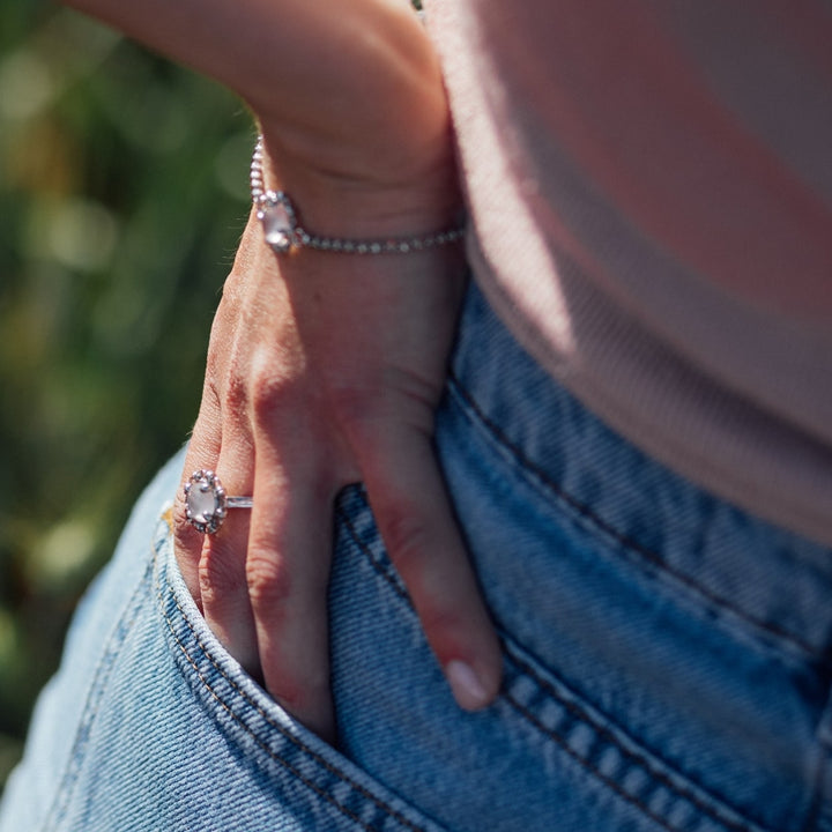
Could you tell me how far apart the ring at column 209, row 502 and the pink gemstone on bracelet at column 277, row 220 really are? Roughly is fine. 72 mm
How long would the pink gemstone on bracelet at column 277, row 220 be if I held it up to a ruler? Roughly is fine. 15 mm
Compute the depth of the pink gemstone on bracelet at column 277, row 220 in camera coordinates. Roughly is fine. 457 mm
